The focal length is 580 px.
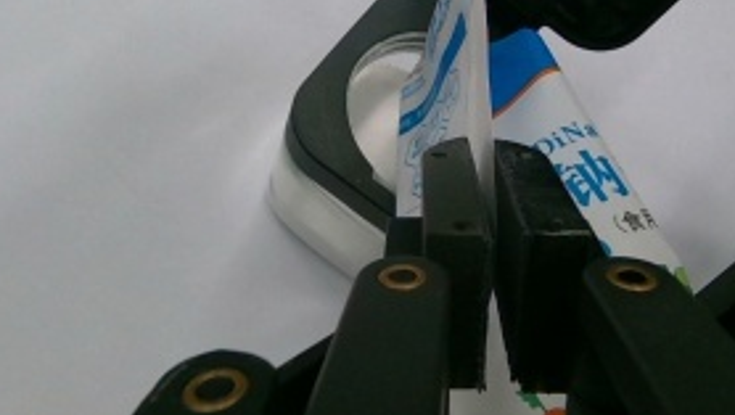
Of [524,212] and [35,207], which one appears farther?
[35,207]

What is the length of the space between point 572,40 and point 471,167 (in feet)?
0.360

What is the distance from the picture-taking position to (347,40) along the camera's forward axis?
0.568 ft

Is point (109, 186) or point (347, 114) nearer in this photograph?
point (347, 114)

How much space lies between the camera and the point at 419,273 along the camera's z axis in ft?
0.244

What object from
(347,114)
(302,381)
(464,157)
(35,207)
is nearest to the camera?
(302,381)

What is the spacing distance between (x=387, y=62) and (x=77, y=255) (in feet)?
0.425

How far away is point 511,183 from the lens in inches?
3.52

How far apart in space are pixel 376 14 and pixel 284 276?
107mm

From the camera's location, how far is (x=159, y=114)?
9.30 inches

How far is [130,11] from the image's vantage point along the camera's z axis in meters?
0.246

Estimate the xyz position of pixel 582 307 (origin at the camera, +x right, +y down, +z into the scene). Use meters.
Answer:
(0.028, 0.013, 0.071)

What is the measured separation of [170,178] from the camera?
230 millimetres

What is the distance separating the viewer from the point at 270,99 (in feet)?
0.820

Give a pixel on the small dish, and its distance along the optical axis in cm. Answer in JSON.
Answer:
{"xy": [358, 146], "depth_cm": 16.3}

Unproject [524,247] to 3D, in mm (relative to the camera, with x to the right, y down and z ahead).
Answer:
(22, 5, 77)

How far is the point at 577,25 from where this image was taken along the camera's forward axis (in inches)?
6.95

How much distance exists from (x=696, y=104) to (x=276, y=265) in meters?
0.254
